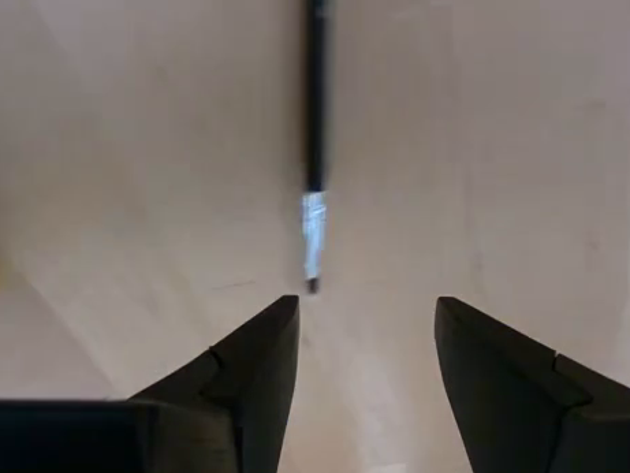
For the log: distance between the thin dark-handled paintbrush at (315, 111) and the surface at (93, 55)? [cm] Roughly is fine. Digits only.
6
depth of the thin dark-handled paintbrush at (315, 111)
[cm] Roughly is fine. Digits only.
12
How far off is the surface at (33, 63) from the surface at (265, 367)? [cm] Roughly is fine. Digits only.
10
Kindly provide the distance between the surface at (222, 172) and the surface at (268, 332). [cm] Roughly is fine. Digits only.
6
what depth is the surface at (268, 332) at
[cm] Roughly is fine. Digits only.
8
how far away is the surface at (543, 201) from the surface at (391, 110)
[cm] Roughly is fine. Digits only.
6
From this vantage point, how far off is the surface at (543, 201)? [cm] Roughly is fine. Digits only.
13
